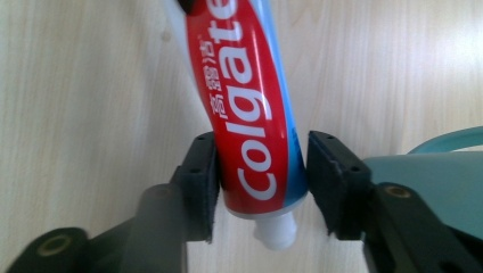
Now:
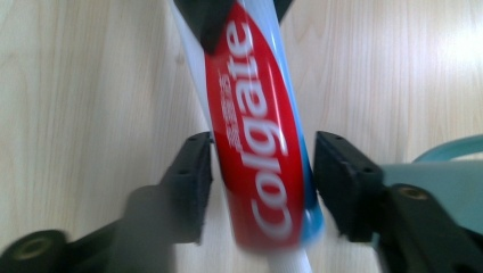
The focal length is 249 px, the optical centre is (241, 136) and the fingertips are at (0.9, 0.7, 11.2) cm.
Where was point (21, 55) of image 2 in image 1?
out of view
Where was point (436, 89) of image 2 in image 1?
[434, 83]
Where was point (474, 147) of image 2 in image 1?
[472, 139]
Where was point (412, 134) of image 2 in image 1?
[408, 127]
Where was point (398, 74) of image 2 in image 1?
[395, 65]
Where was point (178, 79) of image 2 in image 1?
[164, 57]
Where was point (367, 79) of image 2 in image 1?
[363, 67]
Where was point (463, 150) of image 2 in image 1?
[459, 143]
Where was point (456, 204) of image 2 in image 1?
[450, 194]
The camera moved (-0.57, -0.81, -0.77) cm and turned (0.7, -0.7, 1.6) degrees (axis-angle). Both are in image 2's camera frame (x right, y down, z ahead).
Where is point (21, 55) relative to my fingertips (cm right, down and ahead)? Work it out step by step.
In image 1: out of view, so can't triangulate
Depth ≈ 12.2 cm
Right of the camera = (x − centre x) × depth / focal length = (21 − 241) × 12.2 / 249 = -10.8 cm
Down from the camera = (y − centre y) × depth / focal length = (55 − 136) × 12.2 / 249 = -4.0 cm
Offset = (right, down, depth) − fingertips = (-10.8, -4.0, 12.2) − (0.9, 0.7, 11.2) = (-11.7, -4.7, 1.0) cm
If I closed now, would that point be between the fingertips? no
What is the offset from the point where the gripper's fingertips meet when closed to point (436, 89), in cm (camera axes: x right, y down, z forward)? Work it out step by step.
In image 1: (434, 83)
Lens distortion: small
Corrected for the turn = (434, 83) rotated by (-0.7, 0.7, -1.6) degrees = (437, 80)
Shift in y = 80 − 89 = -9 px, too small to triangulate
Depth ≈ 26.0 cm
Right of the camera ≈ 20.7 cm
Down from the camera ≈ -5.0 cm
Offset = (right, down, depth) − fingertips = (20.7, -5.0, 26.0) − (0.9, 0.7, 11.2) = (19.8, -5.7, 14.8) cm
If I closed now, would that point be between the fingertips? no
